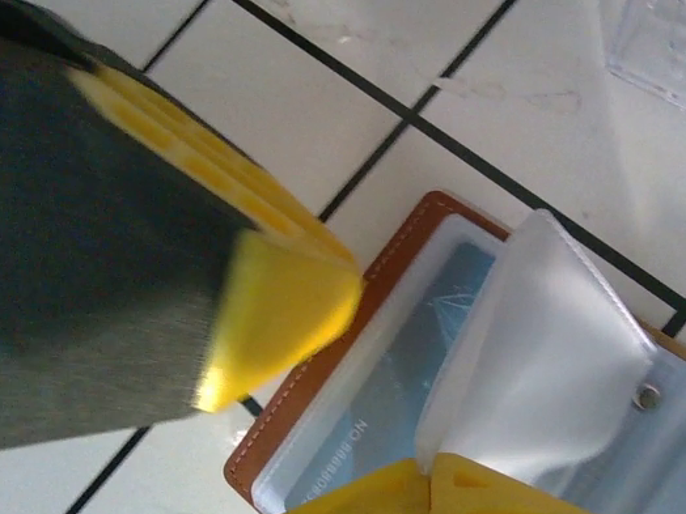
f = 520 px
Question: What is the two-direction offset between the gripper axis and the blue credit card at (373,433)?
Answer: 1.4cm to the left, 2.5cm down

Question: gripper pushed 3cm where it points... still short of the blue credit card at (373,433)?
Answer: Yep

